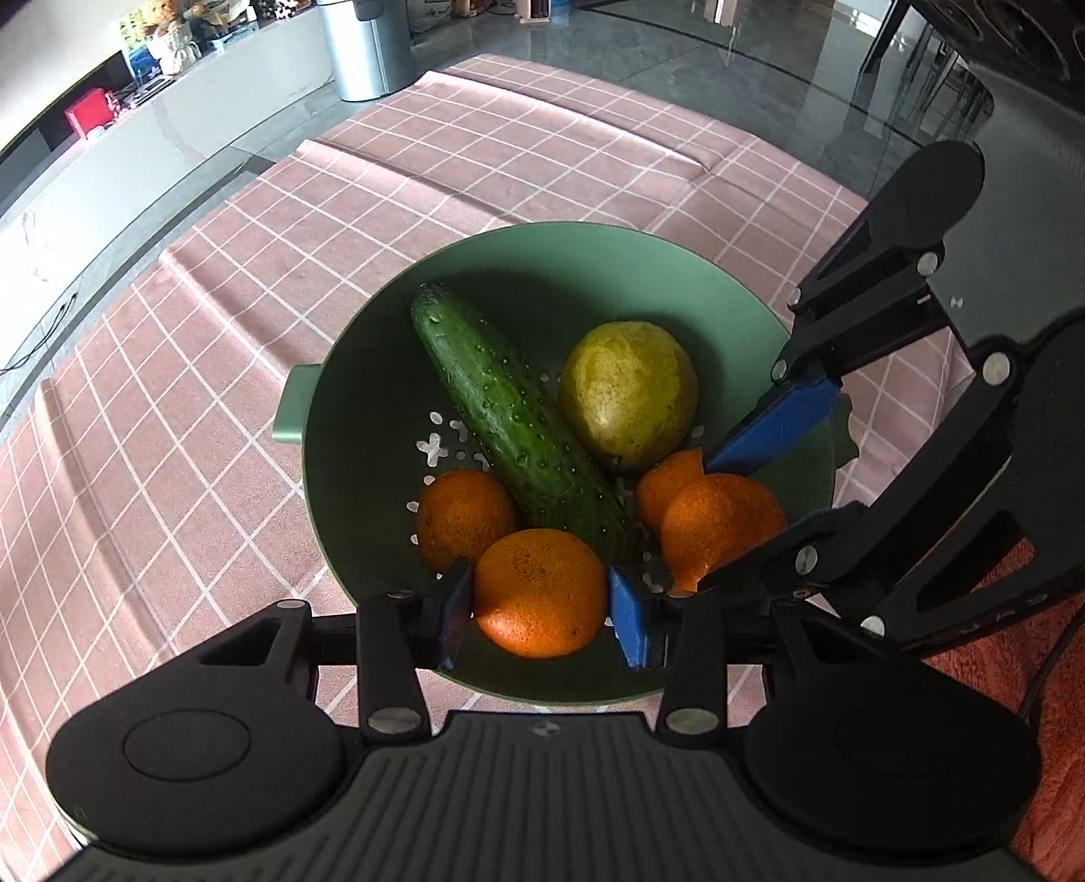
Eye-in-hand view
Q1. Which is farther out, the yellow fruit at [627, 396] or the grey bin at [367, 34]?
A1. The grey bin.

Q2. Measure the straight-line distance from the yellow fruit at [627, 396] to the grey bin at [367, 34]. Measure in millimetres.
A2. About 1469 mm.

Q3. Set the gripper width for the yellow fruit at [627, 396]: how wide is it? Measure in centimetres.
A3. About 6.0 cm.

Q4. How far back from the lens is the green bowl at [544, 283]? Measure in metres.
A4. About 0.235 m.

